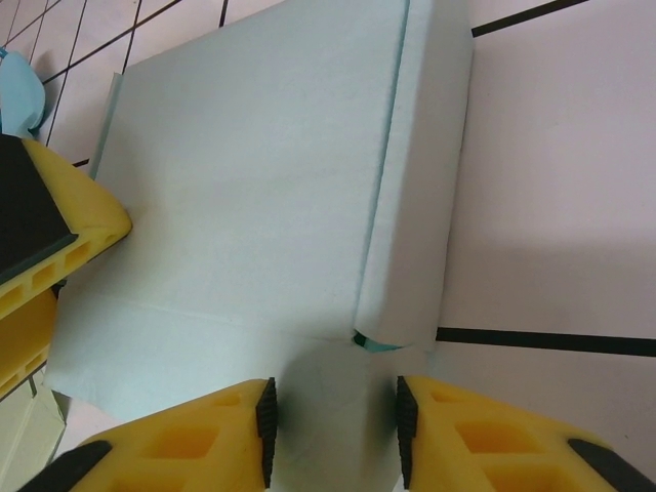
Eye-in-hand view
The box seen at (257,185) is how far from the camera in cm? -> Close to 12 cm.
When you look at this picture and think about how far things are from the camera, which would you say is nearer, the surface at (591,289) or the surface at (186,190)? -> Going with the surface at (591,289).
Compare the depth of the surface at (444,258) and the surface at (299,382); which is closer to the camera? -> I'd say the surface at (299,382).
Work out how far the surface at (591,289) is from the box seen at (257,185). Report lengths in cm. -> Looks like 9 cm.
